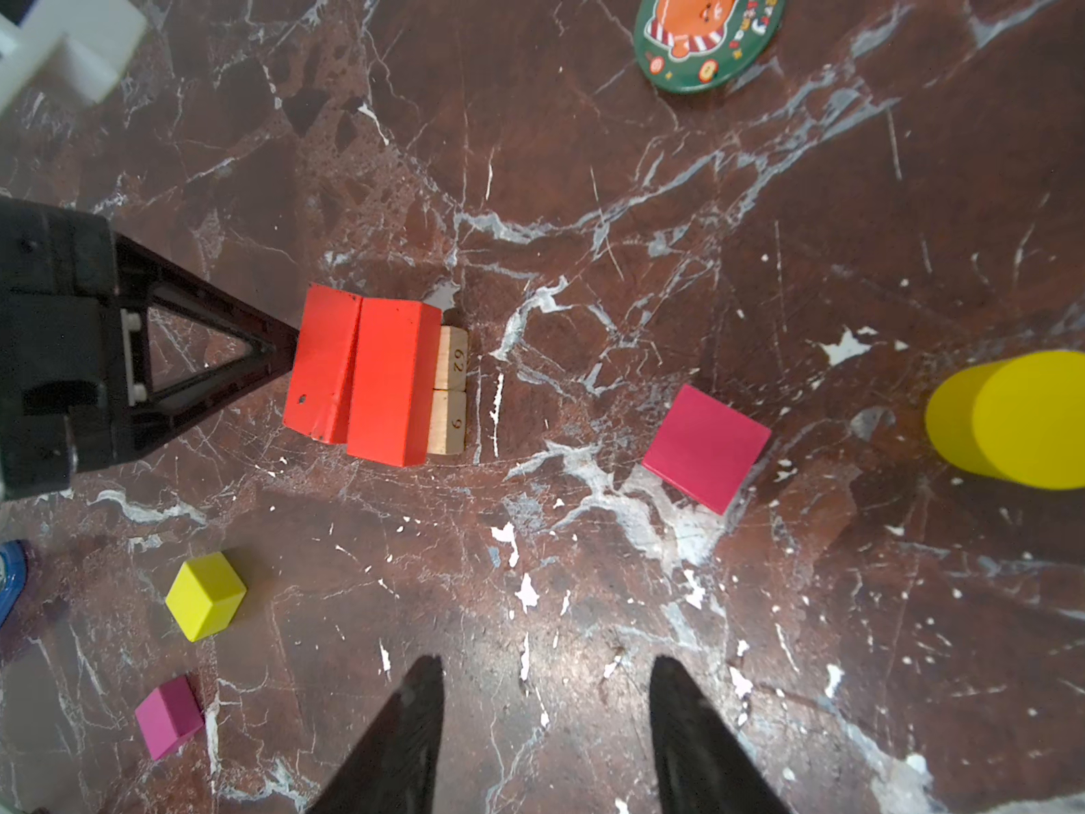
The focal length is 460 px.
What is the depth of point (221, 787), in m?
0.27
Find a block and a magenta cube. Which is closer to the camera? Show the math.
Block: at (705, 449), depth ≈ 15.0 cm
Magenta cube: at (167, 711), depth ≈ 26.1 cm
Depths: 15.0 < 26.1
Closer: block
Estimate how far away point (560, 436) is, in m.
0.19
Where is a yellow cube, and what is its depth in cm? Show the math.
Pixel: (204, 597)
Endpoints: (183, 563), (226, 626)
Size in pixels = √((226 − 183)² + (626 − 563)²) = 76 px
Actual size ≈ 3.9 cm
Depth = focal length × actual size / size in pixels = 460 × 3.9 / 76 = 23.6 cm
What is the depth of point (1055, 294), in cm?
12.9
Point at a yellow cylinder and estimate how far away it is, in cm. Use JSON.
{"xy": [1038, 420], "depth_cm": 10.8}
